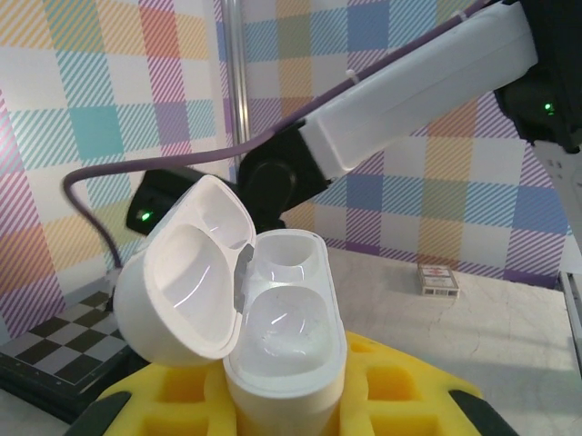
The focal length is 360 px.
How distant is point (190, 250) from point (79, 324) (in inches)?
21.69

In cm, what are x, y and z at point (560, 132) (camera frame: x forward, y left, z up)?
(27.8, -21.6, 6.9)

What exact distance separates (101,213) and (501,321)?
705 mm

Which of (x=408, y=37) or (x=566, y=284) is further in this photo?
(x=408, y=37)

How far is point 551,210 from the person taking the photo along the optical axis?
65.8cm

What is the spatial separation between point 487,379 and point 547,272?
375 mm

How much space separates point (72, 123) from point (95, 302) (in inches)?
11.81

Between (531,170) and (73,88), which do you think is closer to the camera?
(73,88)

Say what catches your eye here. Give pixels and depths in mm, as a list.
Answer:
- charging case (284, 354): 59 mm

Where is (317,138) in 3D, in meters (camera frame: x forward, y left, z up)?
(0.272, -0.024, 0.061)

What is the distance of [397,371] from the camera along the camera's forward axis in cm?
6.8

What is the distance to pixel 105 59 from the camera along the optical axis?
24.76 inches

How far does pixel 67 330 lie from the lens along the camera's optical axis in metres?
0.503

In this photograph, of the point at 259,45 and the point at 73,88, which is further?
the point at 259,45

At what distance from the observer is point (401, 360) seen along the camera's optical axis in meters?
0.071

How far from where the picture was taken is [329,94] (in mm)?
292

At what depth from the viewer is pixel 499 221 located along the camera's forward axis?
2.325 feet

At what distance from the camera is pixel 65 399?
0.392 meters
